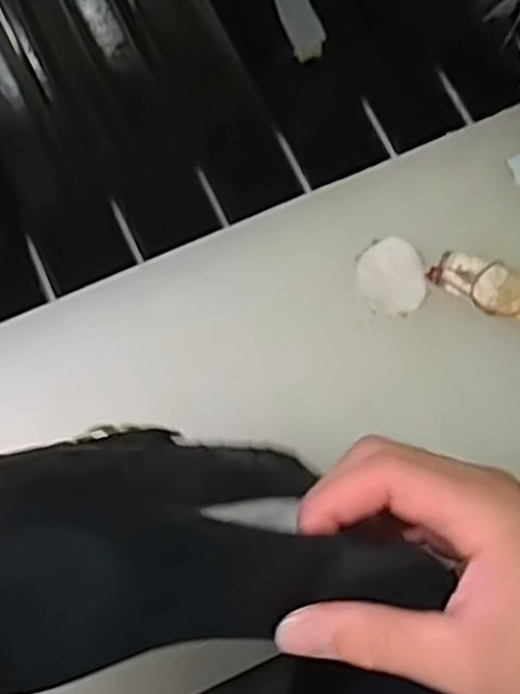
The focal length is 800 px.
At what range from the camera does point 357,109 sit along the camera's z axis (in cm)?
59.0

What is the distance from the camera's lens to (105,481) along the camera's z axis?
0.926ft

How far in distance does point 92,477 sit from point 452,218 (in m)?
0.32

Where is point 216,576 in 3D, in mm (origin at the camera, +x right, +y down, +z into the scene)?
(-17, 89, 298)

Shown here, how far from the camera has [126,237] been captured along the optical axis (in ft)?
1.82

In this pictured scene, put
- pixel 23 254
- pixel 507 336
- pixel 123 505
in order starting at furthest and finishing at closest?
pixel 23 254, pixel 507 336, pixel 123 505

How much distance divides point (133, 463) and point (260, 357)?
0.666 feet

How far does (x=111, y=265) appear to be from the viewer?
552 mm

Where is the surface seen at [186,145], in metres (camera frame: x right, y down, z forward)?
(-0.052, -0.136, 0.574)

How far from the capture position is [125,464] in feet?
0.95

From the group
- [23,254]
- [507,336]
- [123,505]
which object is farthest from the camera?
[23,254]

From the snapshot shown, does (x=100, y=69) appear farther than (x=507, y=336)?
Yes

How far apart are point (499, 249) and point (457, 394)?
9.9 cm

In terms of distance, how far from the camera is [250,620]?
0.980 ft

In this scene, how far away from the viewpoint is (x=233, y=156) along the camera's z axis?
57.4 centimetres

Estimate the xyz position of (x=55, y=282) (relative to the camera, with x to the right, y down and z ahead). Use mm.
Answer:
(-139, -42, 542)

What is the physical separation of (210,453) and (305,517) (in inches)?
2.45

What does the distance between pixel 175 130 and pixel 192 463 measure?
30.9cm

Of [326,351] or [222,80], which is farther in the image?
[222,80]

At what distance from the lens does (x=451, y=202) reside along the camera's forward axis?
51.6 centimetres

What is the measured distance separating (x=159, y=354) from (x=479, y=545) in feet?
0.86

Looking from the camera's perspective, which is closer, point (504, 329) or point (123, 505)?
point (123, 505)

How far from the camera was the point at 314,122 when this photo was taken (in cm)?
58.0
